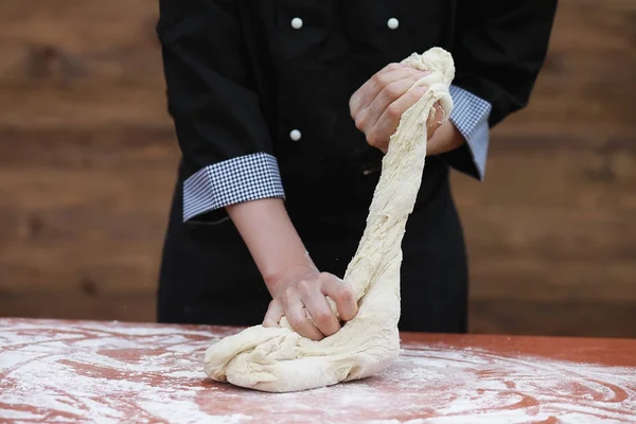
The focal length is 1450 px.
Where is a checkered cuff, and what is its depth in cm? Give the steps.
Location: (231, 183)
Edges: (183, 198), (278, 170)
Size in pixels = √((278 - 183)² + (198 - 170)²) = 99 px
True size ≈ 12.1 cm
Depth = focal length · true size / size in pixels = 1450 · 12.1 / 99 = 177.2 cm
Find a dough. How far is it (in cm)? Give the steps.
Location: (364, 274)
Edges: (284, 391), (453, 64)
Size in pixels = √((453 - 284)² + (391 - 64)²) = 368 px
True size ≈ 41.4 cm
Depth = focal length · true size / size in pixels = 1450 · 41.4 / 368 = 163.1 cm
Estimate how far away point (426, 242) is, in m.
2.042
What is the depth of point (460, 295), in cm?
210.0
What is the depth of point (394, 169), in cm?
168.0
